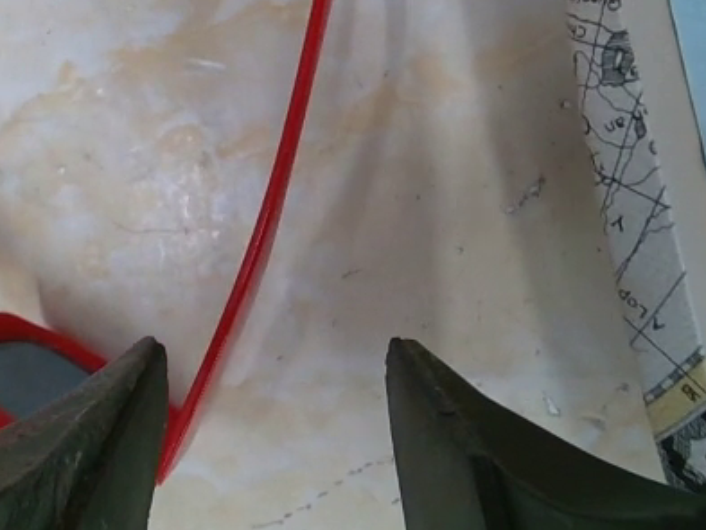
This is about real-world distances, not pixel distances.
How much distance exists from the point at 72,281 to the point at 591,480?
0.516ft

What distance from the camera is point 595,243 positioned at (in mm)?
164

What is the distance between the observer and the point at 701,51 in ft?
0.470

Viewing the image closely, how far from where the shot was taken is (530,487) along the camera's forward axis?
0.244 feet

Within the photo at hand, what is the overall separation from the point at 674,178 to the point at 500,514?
60 millimetres

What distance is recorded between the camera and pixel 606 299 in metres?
0.166

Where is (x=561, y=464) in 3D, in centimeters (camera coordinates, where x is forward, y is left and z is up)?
(8.4, -2.4, -2.3)

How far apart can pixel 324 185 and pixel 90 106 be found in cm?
6.6

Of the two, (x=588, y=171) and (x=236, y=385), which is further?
(x=236, y=385)

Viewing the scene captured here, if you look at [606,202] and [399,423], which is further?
[399,423]

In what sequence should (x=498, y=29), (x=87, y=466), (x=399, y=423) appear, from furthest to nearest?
1. (x=498, y=29)
2. (x=399, y=423)
3. (x=87, y=466)

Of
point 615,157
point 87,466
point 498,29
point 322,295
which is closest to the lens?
point 87,466

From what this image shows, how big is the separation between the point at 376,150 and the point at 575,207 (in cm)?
4.7

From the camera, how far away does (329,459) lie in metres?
0.191

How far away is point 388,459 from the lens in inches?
7.38

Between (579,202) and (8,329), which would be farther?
(8,329)

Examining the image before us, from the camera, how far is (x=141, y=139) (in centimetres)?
17.9

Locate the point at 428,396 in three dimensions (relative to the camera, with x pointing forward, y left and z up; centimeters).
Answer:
(11.1, -1.2, -2.0)

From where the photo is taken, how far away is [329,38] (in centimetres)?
16.3

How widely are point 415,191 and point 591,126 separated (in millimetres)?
62

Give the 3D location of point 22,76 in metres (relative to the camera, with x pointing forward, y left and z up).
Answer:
(0.181, 0.089, 0.051)

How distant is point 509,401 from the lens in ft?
0.580

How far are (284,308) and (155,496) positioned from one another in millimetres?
74
